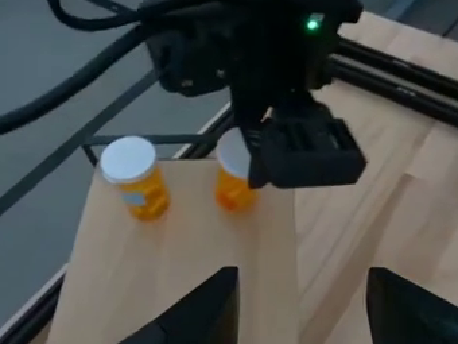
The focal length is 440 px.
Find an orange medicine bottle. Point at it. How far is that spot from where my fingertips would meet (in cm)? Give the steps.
Where the fingertips would meet: pixel (309, 292), depth ≈ 11.0 cm
Orange medicine bottle: pixel (127, 162), depth ≈ 34.7 cm
Forward = object depth - fingertip depth = 34.7 - 11.0 = 23.7 cm
Right of the fingertips ≈ -12.3 cm
Down from the fingertips ≈ -6.1 cm
Straight-line distance = sqrt(forward^2 + right^2 + down^2) = sqrt(23.7^2 + (-12.3)^2 + (-6.1)^2) = 27.4 cm
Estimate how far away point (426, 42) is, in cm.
75.3
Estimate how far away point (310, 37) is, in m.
0.240
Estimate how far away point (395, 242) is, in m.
0.543
